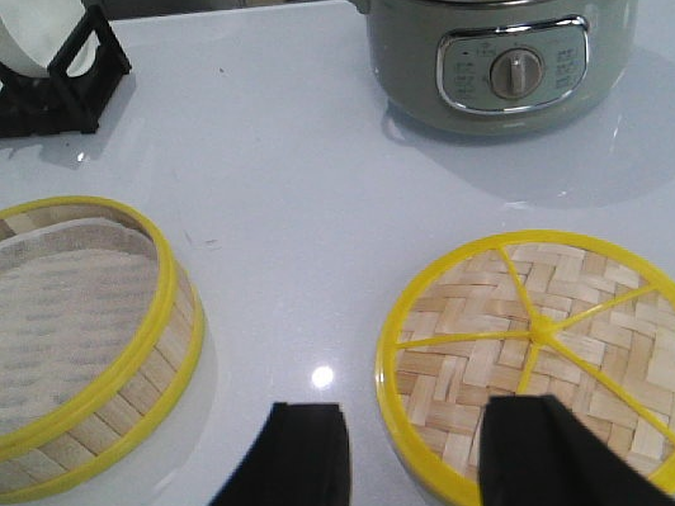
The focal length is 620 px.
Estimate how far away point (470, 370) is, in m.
0.39
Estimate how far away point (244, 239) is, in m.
0.53
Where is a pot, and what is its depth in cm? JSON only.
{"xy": [471, 58], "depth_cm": 48.4}
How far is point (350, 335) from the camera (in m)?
0.46
